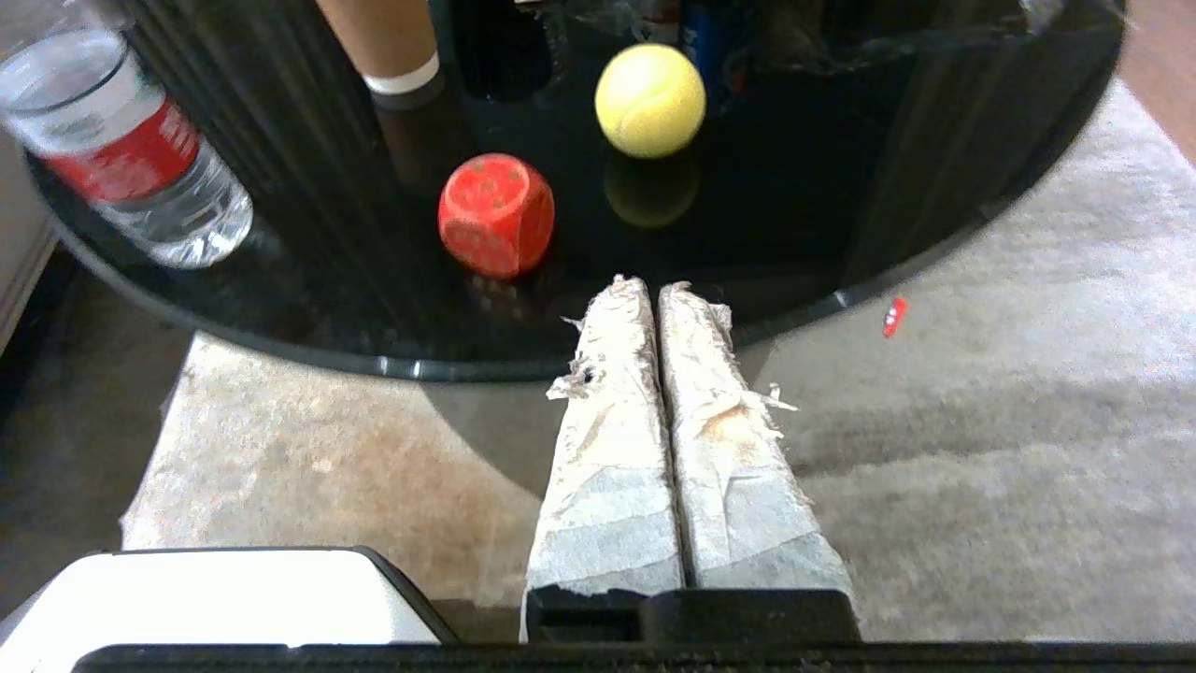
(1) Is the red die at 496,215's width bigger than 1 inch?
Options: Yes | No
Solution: Yes
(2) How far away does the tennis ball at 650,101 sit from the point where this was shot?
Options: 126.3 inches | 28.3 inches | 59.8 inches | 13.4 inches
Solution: 13.4 inches
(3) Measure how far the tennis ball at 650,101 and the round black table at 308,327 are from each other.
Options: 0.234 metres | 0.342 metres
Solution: 0.234 metres
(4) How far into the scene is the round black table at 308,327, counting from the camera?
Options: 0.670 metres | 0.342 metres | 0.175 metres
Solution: 0.342 metres
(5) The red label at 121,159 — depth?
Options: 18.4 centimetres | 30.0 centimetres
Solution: 30.0 centimetres
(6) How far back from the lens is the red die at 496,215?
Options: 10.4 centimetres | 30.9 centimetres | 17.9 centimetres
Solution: 30.9 centimetres
